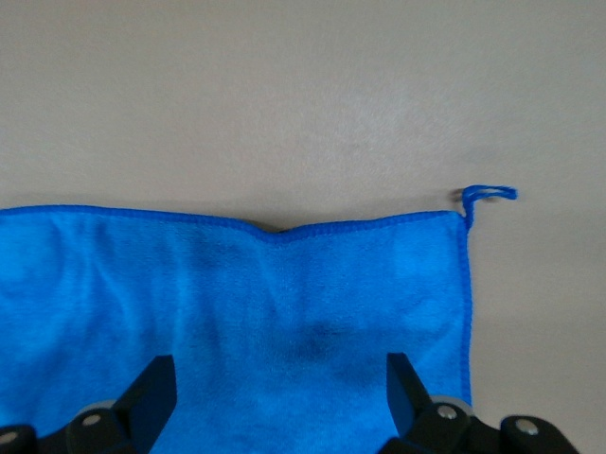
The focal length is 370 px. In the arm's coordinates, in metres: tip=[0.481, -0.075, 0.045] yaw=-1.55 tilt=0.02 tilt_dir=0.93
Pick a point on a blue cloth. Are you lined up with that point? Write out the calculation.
Blue cloth: at (278, 325)
Spot straight below the gripper: (286, 325)
Gap right in the image ≈ -0.005 m
Gap up in the image ≈ 0.000 m
Image right, in the arm's axes = (cos(yaw), sin(yaw)) = (cos(-1.55), sin(-1.55)) = (0.021, -1.000)
Image up, in the arm's axes = (-sin(yaw), cos(yaw)) = (1.000, 0.021)
Move = gap right × image right + gap up × image up = -0.005 × (0.021, -1.000) + 0.000 × (1.000, 0.021) = (0.000, 0.005) m
Goal = tip + move = (0.481, -0.075) + (0.000, 0.005) = (0.481, -0.070) m
Distance to move = √(0.000² + 0.005²) = 0.005 m
Lined up (within 0.02 m)? 0.005 < 0.02, so yes
